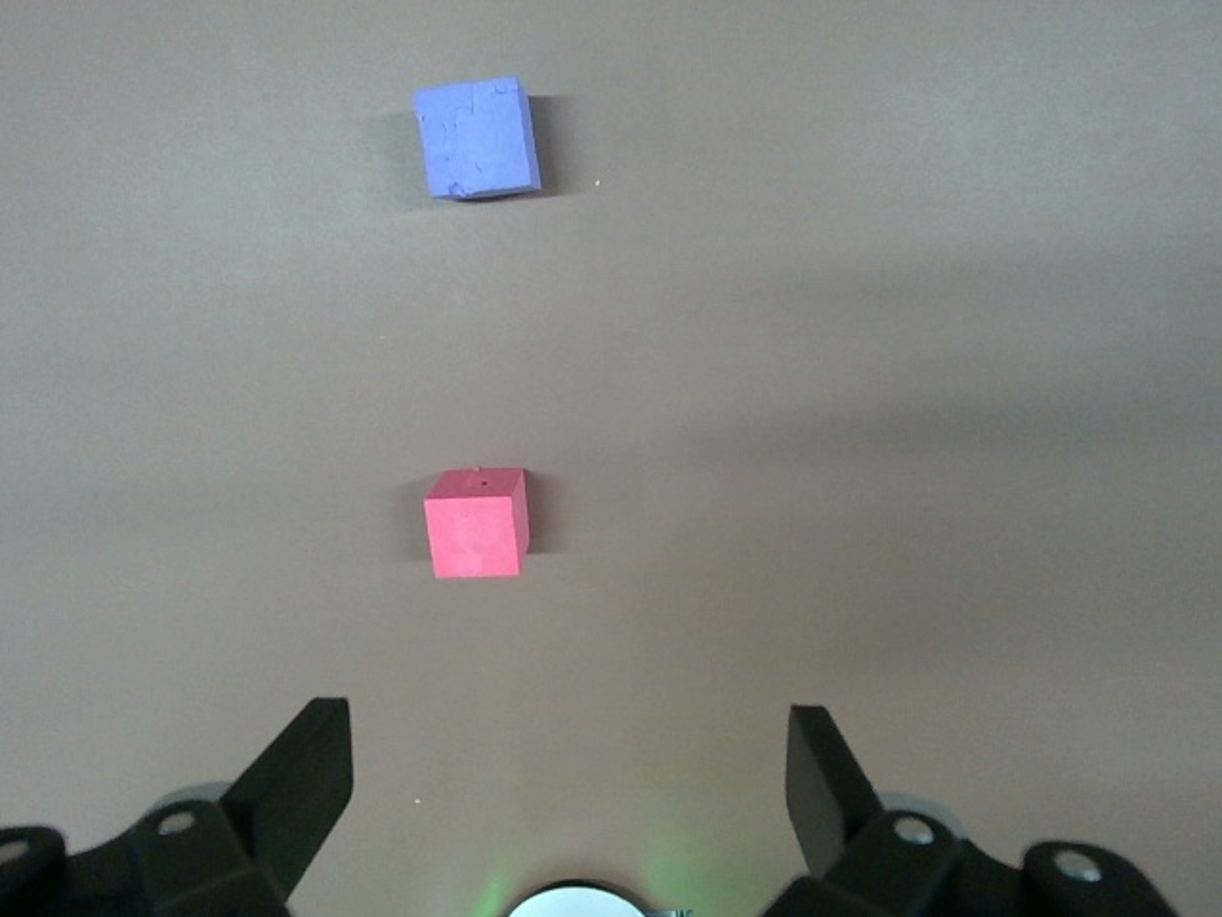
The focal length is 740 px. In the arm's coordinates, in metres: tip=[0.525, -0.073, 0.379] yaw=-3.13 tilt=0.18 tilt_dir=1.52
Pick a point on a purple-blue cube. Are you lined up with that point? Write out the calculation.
Purple-blue cube: at (478, 128)
Where the gripper would land: (608, 408)
Error right in the image ≈ -0.069 m
Error up in the image ≈ 0.180 m
Image right, in the arm's axes = (cos(yaw), sin(yaw)) = (cos(-3.13), sin(-3.13)) = (-1.000, -0.012)
Image up, in the arm's axes = (-sin(yaw), cos(yaw)) = (0.012, -1.000)
Move = error right × image right + error up × image up = -0.069 × (-1.000, -0.012) + 0.180 × (0.012, -1.000) = (0.071, -0.179) m
Target = tip + move = (0.525, -0.073) + (0.071, -0.179) = (0.596, -0.252) m
Distance to move = √(0.071² + (-0.179)²) = 0.193 m
Lined up (within 0.02 m)? 0.193 ≥ 0.02, so no
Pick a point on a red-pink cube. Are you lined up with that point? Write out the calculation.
Red-pink cube: at (472, 505)
Where the gripper would land: (608, 408)
Error right in the image ≈ -0.092 m
Error up in the image ≈ -0.053 m
Image right, in the arm's axes = (cos(yaw), sin(yaw)) = (cos(-3.13), sin(-3.13)) = (-1.000, -0.012)
Image up, in the arm's axes = (-sin(yaw), cos(yaw)) = (0.012, -1.000)
Move = error right × image right + error up × image up = -0.092 × (-1.000, -0.012) + (-0.053) × (0.012, -1.000) = (0.091, 0.054) m
Target = tip + move = (0.525, -0.073) + (0.091, 0.054) = (0.616, -0.019) m
Distance to move = √(0.091² + 0.054²) = 0.106 m
Lined up (within 0.02 m)? 0.106 ≥ 0.02, so no
